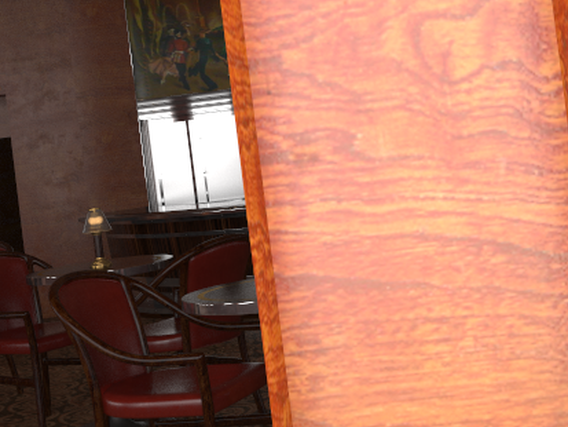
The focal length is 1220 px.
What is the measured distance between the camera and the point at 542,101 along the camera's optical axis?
1629 millimetres

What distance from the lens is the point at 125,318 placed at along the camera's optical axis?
4111mm

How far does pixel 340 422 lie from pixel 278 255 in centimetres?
24

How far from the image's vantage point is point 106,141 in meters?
13.3

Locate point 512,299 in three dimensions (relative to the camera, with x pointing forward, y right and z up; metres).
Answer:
(1.65, 0.31, -0.11)

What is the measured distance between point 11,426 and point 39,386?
24.6 inches

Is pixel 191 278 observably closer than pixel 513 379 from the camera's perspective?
No

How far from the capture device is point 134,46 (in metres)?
13.4

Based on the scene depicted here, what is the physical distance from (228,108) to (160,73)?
85 centimetres

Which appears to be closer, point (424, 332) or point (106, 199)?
point (424, 332)

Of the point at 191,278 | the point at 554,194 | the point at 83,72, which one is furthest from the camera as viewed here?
the point at 83,72

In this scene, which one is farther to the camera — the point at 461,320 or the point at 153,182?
the point at 153,182

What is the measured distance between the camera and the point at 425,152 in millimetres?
1649

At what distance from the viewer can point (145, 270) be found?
5.11 m

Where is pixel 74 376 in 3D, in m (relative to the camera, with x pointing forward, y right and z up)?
(6.90, -1.17, -0.91)

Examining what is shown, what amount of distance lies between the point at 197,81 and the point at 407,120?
1196 centimetres

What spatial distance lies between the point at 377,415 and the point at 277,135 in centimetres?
40

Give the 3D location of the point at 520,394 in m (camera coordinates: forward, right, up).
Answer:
(1.66, 0.32, -0.24)

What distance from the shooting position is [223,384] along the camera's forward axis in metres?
3.72

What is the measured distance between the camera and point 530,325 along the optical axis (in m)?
1.65

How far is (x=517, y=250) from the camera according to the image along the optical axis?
1.65 metres

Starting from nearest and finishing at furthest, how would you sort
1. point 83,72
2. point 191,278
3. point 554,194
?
point 554,194 < point 191,278 < point 83,72

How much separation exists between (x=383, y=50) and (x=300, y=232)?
0.27 m
